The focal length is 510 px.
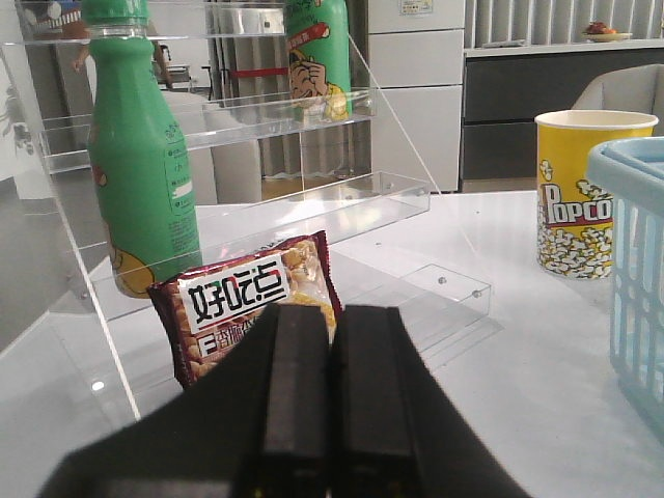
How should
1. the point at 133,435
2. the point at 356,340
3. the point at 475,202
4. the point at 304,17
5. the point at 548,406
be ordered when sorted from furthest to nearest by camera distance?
the point at 475,202 > the point at 304,17 > the point at 548,406 > the point at 356,340 > the point at 133,435

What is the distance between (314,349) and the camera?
0.098 m

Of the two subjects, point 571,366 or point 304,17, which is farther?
point 304,17

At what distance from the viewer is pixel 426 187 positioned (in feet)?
1.786

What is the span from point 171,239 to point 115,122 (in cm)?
8.7

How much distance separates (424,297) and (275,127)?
0.247 m

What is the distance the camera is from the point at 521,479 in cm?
32.8

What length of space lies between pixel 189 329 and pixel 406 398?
0.927 ft

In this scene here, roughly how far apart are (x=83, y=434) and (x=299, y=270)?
0.205 meters

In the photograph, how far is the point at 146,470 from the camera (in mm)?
60

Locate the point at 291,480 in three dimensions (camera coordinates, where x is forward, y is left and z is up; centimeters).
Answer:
(7.2, 0.6, -3.6)

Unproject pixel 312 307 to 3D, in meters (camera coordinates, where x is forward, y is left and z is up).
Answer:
(0.114, 0.005, -0.018)

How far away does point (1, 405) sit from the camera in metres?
0.428

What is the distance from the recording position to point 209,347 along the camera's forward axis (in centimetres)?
34.5

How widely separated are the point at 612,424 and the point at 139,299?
35.4 cm

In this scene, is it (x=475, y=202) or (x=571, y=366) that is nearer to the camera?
(x=571, y=366)

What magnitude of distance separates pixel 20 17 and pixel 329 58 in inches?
10.68

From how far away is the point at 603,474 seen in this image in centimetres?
32.8

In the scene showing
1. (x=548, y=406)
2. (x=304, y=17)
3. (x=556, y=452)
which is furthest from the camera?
(x=304, y=17)

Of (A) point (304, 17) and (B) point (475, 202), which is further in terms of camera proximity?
(B) point (475, 202)

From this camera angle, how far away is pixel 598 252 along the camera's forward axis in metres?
0.567

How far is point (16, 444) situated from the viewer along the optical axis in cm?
38.4

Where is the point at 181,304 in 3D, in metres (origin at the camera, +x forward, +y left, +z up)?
(0.338, 0.100, -0.052)
